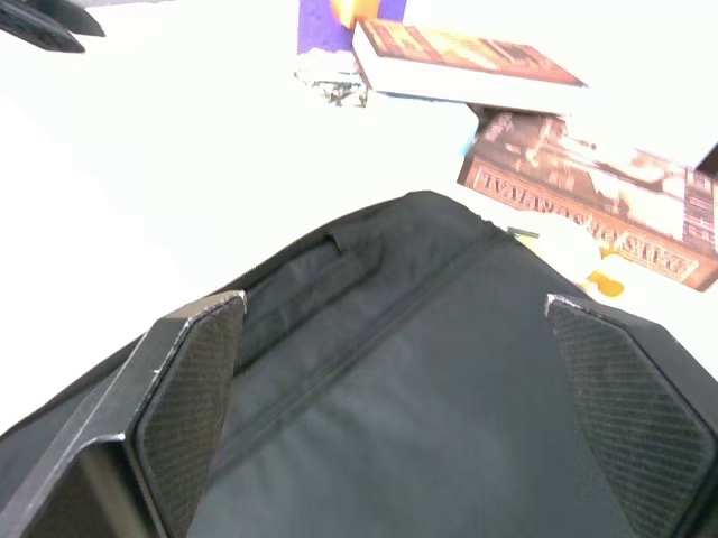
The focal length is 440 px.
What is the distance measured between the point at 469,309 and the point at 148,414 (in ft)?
0.855

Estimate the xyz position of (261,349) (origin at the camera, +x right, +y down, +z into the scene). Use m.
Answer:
(-0.056, 0.048, 0.251)

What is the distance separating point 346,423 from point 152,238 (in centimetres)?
21.3

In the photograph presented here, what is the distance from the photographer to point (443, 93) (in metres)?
0.491

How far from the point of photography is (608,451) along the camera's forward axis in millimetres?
81

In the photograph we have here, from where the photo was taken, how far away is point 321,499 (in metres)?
0.204

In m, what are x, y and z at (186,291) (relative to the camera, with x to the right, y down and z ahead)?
(-0.121, 0.018, 0.307)

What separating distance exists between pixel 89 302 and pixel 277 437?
6.46 inches

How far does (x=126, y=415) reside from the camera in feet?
0.197

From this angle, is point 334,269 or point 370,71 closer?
point 334,269

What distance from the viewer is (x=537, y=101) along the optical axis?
0.518 m

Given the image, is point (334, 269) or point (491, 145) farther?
point (491, 145)

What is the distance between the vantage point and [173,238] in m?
0.341

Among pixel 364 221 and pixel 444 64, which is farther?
pixel 444 64

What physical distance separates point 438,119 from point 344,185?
14.6 centimetres

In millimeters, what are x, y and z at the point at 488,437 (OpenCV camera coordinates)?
(68, 92, 234)

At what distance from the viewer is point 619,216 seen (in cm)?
40.7

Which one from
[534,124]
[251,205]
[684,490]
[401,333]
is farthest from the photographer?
[534,124]

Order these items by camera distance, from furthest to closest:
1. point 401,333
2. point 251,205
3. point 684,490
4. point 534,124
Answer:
point 534,124 > point 251,205 > point 401,333 > point 684,490

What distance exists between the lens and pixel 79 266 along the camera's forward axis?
30.6cm

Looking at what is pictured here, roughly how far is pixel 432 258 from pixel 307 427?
160mm

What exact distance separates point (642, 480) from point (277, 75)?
0.590 m

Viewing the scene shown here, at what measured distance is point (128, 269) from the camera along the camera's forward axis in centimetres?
31.1
